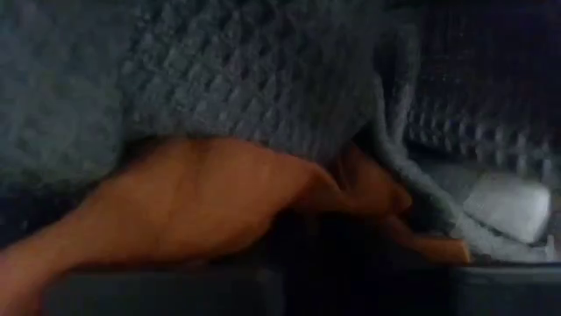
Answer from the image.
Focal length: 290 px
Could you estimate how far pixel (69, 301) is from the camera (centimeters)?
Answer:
3.6 centimeters
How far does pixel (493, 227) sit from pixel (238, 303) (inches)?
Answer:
3.5 inches
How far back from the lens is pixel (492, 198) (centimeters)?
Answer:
9.1 centimeters
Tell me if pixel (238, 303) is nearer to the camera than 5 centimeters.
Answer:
Yes
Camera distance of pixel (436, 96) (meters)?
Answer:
0.094 meters
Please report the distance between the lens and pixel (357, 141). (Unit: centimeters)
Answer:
9.3 centimeters
